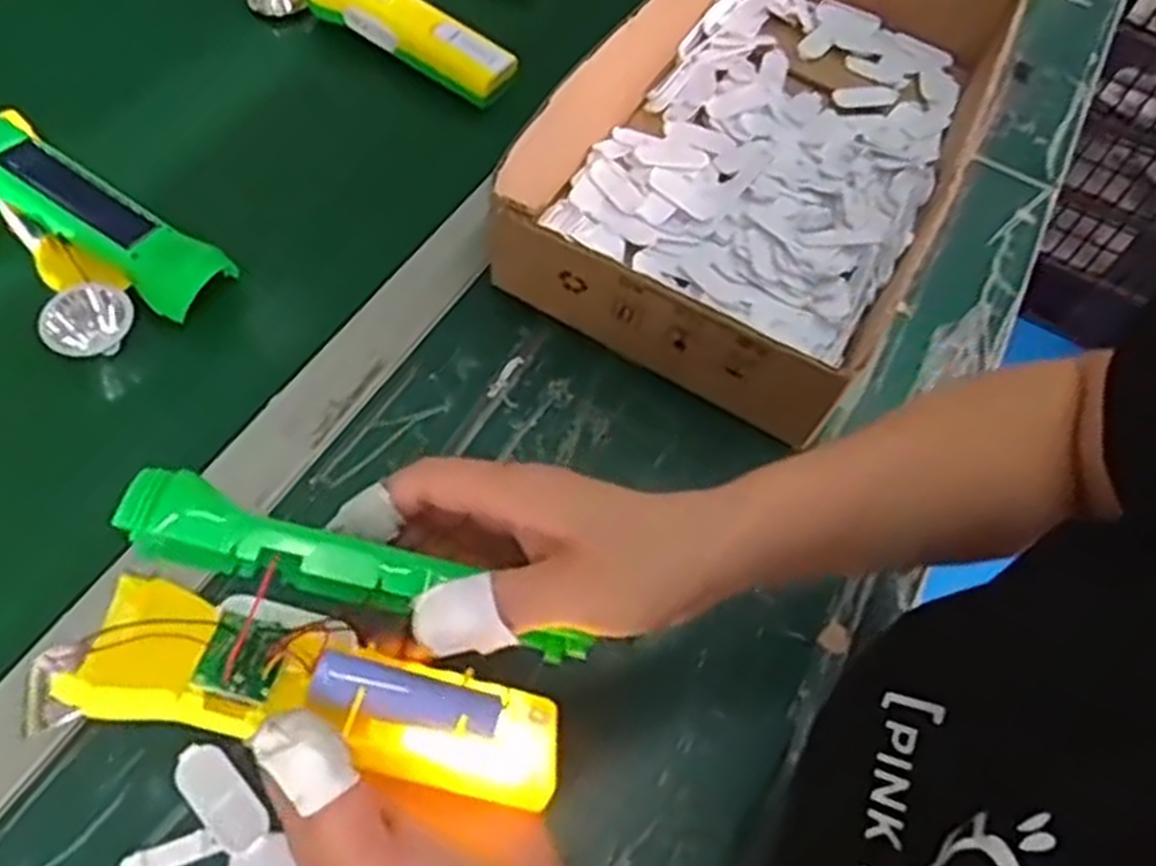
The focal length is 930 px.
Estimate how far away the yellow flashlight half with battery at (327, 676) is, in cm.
31.6
